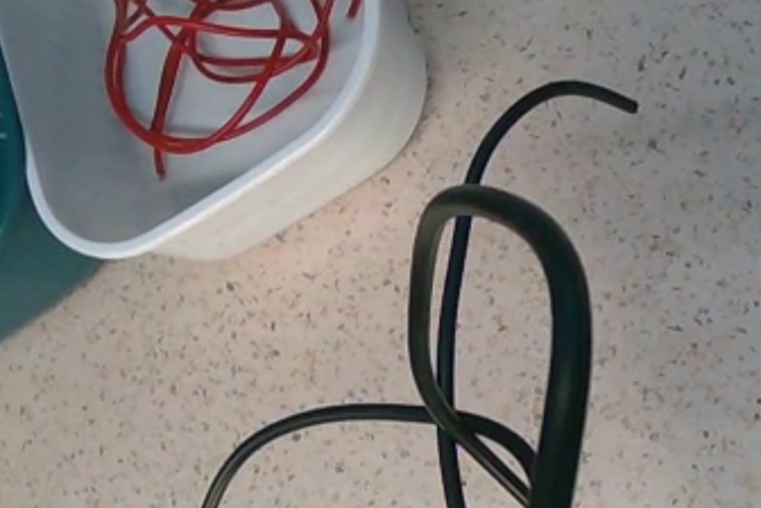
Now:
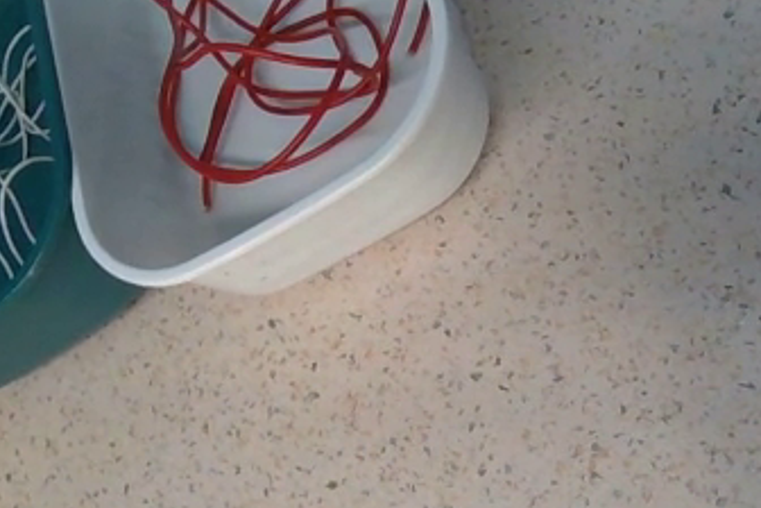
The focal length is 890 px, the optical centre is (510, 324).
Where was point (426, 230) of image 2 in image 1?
[373, 191]
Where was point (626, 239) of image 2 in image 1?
[560, 194]
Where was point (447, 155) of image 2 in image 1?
[388, 119]
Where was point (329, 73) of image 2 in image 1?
[271, 42]
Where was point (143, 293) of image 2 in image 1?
[104, 263]
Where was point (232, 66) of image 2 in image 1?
[175, 36]
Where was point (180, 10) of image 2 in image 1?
out of view
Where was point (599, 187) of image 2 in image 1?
[533, 144]
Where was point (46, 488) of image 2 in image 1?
[24, 453]
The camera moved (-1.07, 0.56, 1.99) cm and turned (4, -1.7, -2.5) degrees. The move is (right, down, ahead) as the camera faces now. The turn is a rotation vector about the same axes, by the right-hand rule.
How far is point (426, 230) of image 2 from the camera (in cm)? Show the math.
Same point in image 1: (373, 191)
Lens distortion: small
With the camera's turn undone = (373, 191) rotated by (-4, 1.7, 2.5) degrees = (405, 249)
Parallax in x = 405 - 426 = -21 px
Pixels from centre = 405 - 510 = -105 px
Depth = (focal length * move right - pixels from centre * move ahead) / parallax = (890 * (-1.07) - (-105) * 1.99) / (-21) = (-952.3 - (-208.95)) / (-21) = -743.35 / (-21) = 35.4 cm
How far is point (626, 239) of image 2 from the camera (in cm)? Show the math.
Same point in image 1: (560, 194)
Lens distortion: small
With the camera's turn undone = (560, 194) rotated by (-4, 1.7, 2.5) degrees = (590, 260)
Parallax in x = 590 - 626 = -36 px
Pixels from centre = 590 - 510 = 80 px
Depth = (focal length * move right - pixels from centre * move ahead) / parallax = (890 * (-1.07) - 80 * 1.99) / (-36) = (-952.3 - 159.2) / (-36) = -1111.5 / (-36) = 30.9 cm
